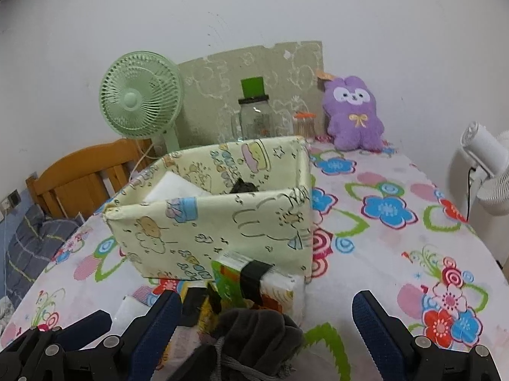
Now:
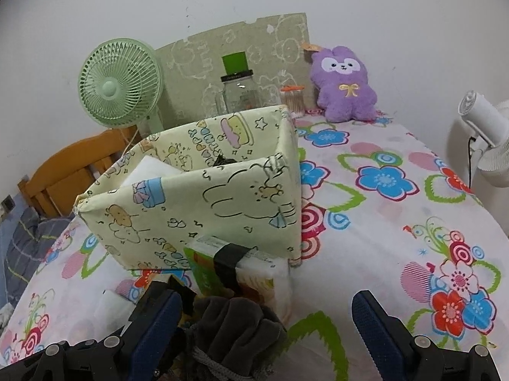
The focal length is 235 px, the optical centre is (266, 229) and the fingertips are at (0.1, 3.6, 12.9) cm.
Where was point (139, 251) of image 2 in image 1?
[162, 261]
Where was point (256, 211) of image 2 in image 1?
[278, 234]
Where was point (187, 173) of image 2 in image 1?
[221, 197]
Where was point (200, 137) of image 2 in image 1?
[221, 159]
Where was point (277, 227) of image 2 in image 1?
[294, 249]
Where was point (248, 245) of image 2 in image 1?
[269, 262]
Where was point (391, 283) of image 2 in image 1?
[389, 301]
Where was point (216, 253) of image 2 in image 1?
[242, 267]
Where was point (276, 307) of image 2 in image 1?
[292, 317]
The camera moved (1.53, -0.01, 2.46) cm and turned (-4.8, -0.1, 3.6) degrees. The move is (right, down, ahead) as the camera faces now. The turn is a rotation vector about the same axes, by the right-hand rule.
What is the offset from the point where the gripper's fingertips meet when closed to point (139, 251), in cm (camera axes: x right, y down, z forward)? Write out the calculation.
In image 1: (162, 261)
Lens distortion: too large to triangulate
Depth ≈ 19.2 cm
Right of the camera ≈ -11.6 cm
Down from the camera ≈ 2.1 cm
Offset = (right, down, depth) - fingertips = (-11.6, 2.1, 19.2) - (0.1, 3.6, 12.9) = (-11.7, -1.5, 6.3) cm
If I closed now, would that point be between the fingertips? no
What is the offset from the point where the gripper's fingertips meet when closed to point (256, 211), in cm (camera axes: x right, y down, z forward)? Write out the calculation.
In image 1: (278, 234)
Lens distortion: small
Corrected for the turn = (278, 234) rotated by (4.8, 0.1, -3.6) degrees = (278, 214)
Shift in x = 278 - 256 = 22 px
Pixels from centre = 278 - 266 = 12 px
Depth = (focal length * move right - pixels from centre * move ahead) / shift = (235 * 1.53 - 12 * 2.46) / 22 = (359.55 - 29.52) / 22 = 330.03 / 22 = 15.0 cm
Right of the camera = (x - centre x) * depth / focal length = (256 - 266) * 15.0 / 235 = -0.6 cm
Down from the camera = (y - centre y) * depth / focal length = (211 - 229) * 15.0 / 235 = -1.1 cm
Offset = (right, down, depth) - fingertips = (-0.6, -1.1, 15.0) - (0.1, 3.6, 12.9) = (-0.7, -4.7, 2.1) cm
If I closed now, would that point be between the fingertips? no
